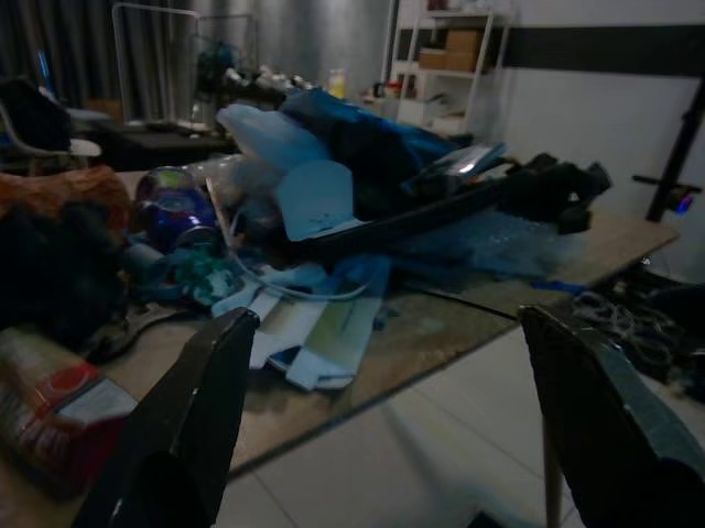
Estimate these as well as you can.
The actual distance between the spot at column 575, row 438 and the spot at column 183, row 222 is close to 41.4cm.
The image puts the spot at column 448, row 167 at a depth of 47.7cm.
Between the spot at column 51, row 327 and the spot at column 575, row 438, the object deeper in the scene is the spot at column 51, row 327.
The spot at column 183, row 222 sits 43.2cm from the camera.
